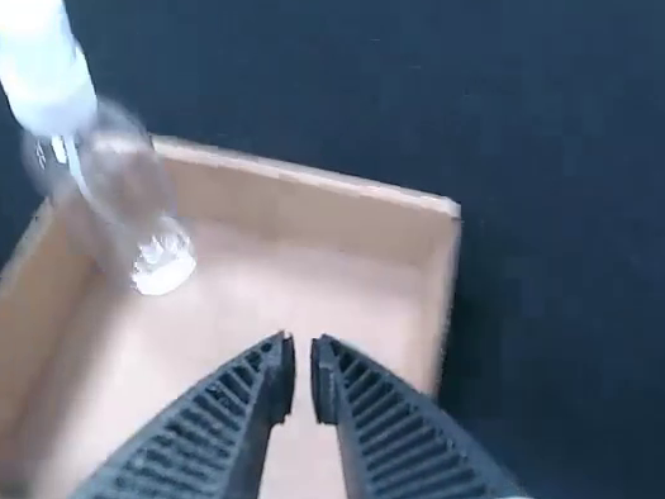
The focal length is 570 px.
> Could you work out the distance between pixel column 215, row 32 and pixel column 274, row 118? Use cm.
Estimated: 7.2 cm.
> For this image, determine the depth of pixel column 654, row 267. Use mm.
272 mm from the camera.
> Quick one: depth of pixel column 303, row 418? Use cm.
Looks like 23.8 cm.
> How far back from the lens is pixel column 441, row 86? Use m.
Around 0.320 m.
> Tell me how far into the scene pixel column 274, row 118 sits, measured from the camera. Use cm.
Approximately 31.3 cm.
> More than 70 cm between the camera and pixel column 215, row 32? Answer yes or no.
No.
